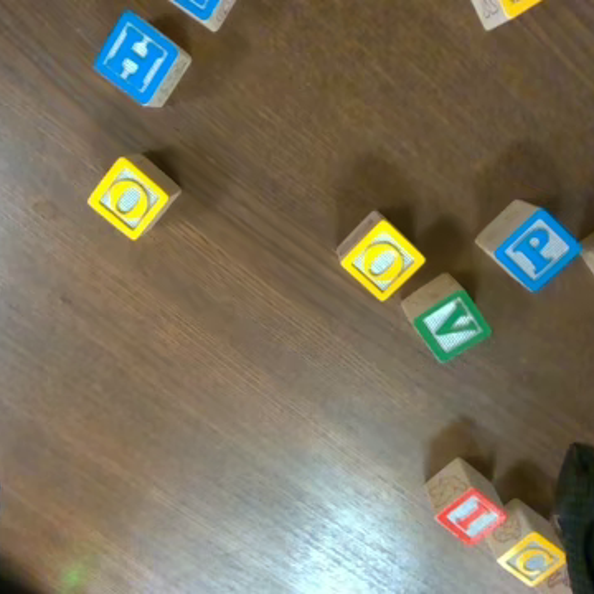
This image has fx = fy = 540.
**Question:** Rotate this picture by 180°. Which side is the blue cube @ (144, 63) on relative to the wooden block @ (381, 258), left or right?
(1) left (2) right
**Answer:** 2

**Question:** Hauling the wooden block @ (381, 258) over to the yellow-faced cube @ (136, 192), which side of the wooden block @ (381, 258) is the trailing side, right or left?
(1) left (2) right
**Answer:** 2

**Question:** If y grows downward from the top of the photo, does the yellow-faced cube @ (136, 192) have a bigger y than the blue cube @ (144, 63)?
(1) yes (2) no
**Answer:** 1

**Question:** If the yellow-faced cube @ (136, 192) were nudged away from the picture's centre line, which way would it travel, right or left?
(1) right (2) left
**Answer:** 2

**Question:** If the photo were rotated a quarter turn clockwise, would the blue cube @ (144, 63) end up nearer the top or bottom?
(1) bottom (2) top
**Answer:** 2

